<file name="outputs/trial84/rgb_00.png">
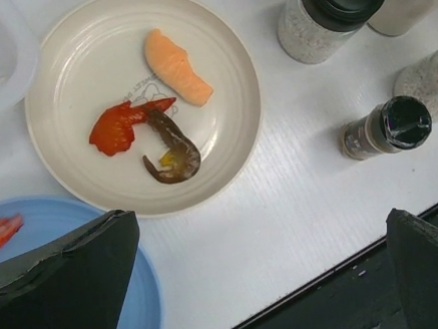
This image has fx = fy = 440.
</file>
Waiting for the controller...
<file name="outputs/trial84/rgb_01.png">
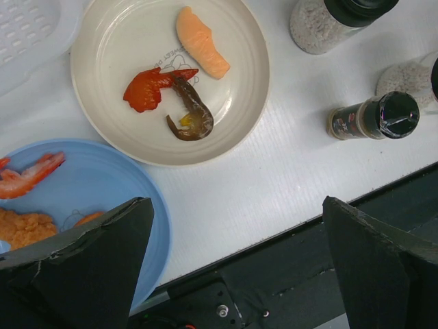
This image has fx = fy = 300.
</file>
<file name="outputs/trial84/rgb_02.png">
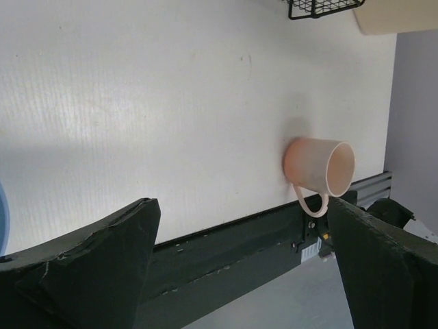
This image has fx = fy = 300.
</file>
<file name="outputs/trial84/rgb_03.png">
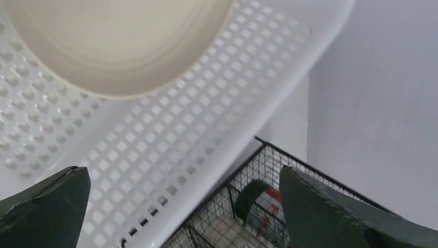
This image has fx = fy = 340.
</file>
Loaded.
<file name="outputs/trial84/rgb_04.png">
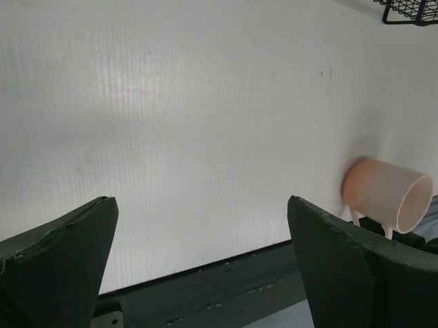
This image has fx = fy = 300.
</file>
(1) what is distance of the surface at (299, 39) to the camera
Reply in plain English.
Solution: Approximately 33.2 cm.
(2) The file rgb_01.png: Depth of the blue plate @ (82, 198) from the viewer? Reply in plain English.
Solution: Its depth is about 32.6 cm.
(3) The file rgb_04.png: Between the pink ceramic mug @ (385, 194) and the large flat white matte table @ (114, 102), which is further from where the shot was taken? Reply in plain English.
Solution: It's the pink ceramic mug.
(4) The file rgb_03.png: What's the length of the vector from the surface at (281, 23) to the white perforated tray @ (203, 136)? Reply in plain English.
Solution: Around 12.0 cm.
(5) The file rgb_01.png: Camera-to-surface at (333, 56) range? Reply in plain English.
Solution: Around 34.1 cm.
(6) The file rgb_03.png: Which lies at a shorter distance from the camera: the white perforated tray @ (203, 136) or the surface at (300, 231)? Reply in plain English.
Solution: The surface at (300, 231), I think.
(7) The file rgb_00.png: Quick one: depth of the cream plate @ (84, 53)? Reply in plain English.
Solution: The depth is 39.8 cm.
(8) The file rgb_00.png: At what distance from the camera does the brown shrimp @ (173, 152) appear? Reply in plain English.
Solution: That's 39.4 cm.
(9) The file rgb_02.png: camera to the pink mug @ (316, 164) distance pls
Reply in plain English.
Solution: Approximately 44.0 cm.
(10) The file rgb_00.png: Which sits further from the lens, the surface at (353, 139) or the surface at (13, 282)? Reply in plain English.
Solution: The surface at (353, 139) lies farther out.
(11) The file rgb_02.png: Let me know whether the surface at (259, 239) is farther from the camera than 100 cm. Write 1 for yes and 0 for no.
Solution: 0
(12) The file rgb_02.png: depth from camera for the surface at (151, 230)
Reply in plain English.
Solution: Roughly 14.3 cm.
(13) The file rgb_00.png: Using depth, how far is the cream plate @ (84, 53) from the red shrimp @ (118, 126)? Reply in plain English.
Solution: It comes to 7.4 cm.
